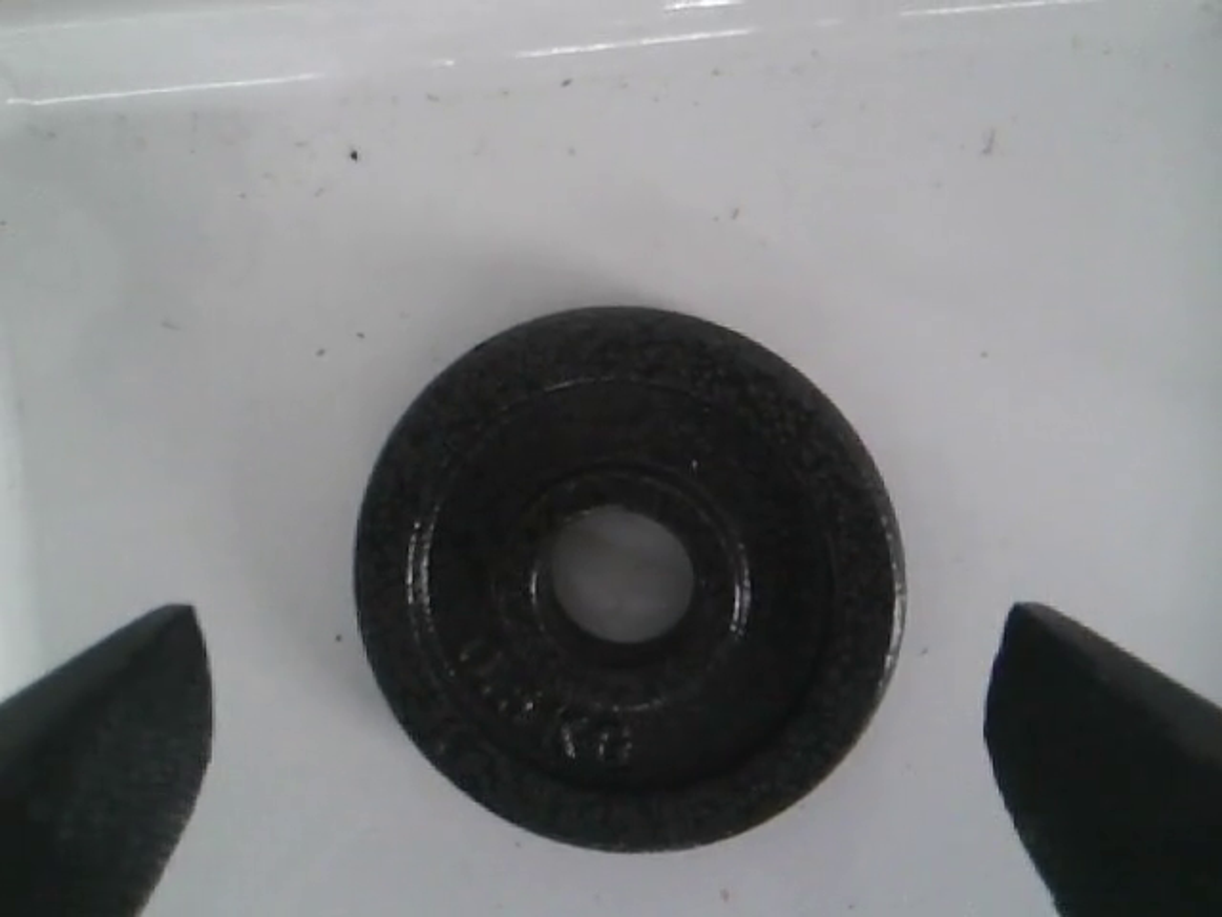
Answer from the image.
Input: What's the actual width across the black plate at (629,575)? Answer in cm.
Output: 9.2 cm
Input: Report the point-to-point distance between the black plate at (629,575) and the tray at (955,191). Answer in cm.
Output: 8.6 cm
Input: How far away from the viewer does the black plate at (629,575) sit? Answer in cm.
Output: 17.0 cm
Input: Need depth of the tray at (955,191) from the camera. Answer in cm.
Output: 15.8 cm
